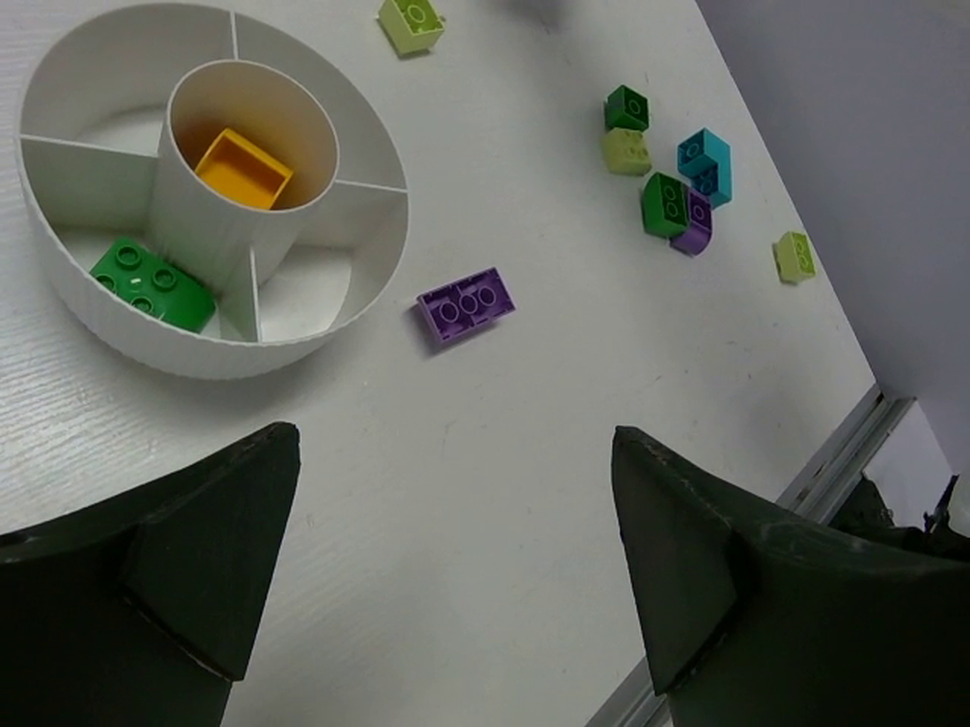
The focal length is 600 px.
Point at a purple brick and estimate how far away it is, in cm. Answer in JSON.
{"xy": [466, 303], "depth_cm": 38.2}
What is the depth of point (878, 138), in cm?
64.6
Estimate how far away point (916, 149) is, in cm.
62.7
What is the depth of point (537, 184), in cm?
46.2
